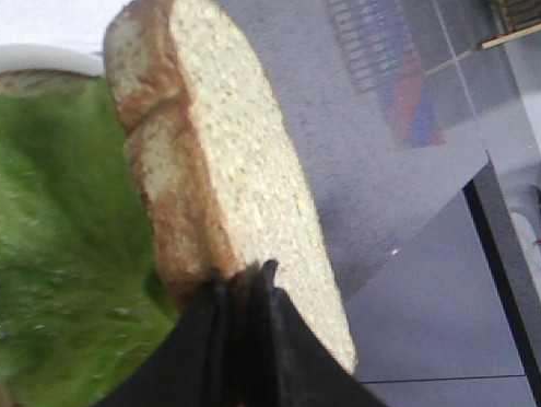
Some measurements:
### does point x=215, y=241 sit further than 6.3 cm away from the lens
Yep

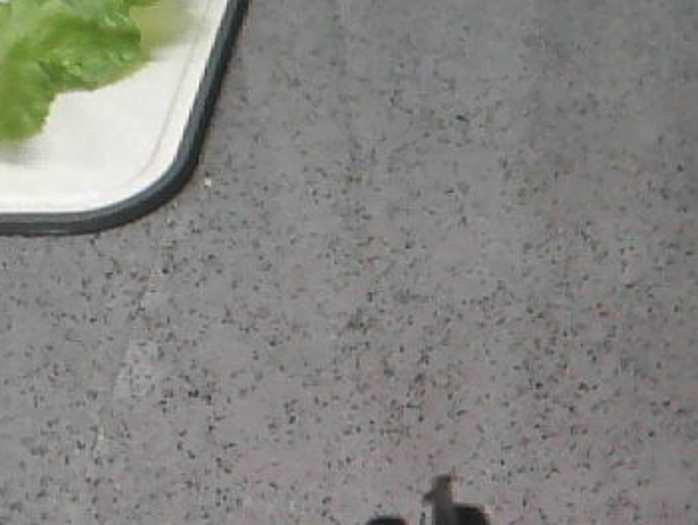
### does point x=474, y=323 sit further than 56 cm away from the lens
Nope

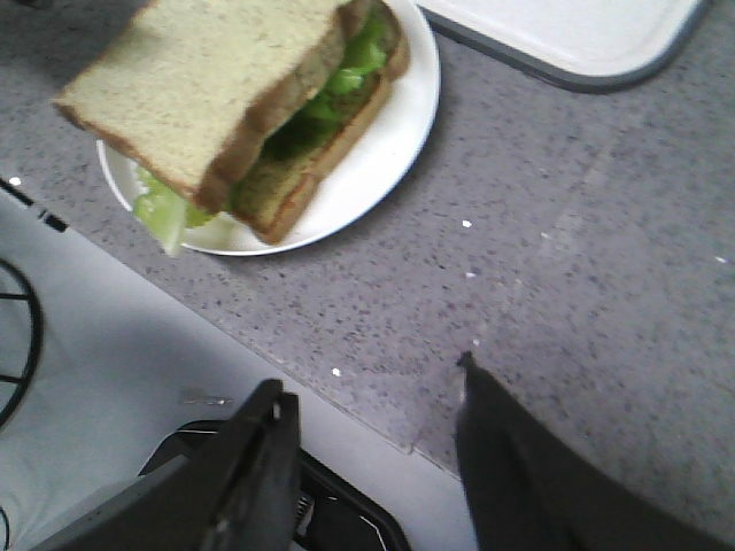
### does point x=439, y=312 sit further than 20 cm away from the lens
Yep

